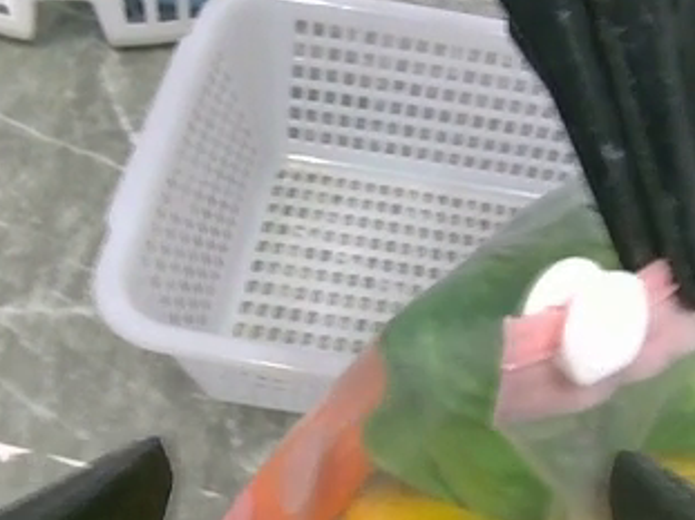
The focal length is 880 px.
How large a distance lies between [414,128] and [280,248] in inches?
4.64

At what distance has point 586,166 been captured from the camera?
130 millimetres

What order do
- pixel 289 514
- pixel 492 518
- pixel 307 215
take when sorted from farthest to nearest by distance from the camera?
pixel 307 215 > pixel 289 514 > pixel 492 518

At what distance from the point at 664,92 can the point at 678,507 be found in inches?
2.27

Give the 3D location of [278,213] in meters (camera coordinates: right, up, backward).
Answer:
(-0.042, 0.028, -0.559)

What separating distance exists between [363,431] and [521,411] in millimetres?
103

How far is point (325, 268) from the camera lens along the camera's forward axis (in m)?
0.532

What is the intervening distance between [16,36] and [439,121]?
304mm

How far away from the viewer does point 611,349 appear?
0.106m

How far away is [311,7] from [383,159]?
0.350ft

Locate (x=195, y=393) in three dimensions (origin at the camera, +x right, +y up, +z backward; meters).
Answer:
(-0.081, -0.073, -0.474)

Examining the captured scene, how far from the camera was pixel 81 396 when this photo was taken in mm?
469

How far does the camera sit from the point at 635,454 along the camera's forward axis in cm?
13.8

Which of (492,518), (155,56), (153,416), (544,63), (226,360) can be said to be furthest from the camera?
(155,56)

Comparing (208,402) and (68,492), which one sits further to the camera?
(208,402)

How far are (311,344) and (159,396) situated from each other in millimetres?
87

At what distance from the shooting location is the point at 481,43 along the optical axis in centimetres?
52.9

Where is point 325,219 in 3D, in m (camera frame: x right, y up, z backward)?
(-0.013, 0.024, -0.559)

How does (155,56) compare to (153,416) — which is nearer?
(153,416)

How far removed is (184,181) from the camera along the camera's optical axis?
0.463 meters

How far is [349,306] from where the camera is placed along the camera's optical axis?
0.518 m

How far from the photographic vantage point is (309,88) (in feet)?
1.846

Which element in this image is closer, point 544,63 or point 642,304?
point 642,304
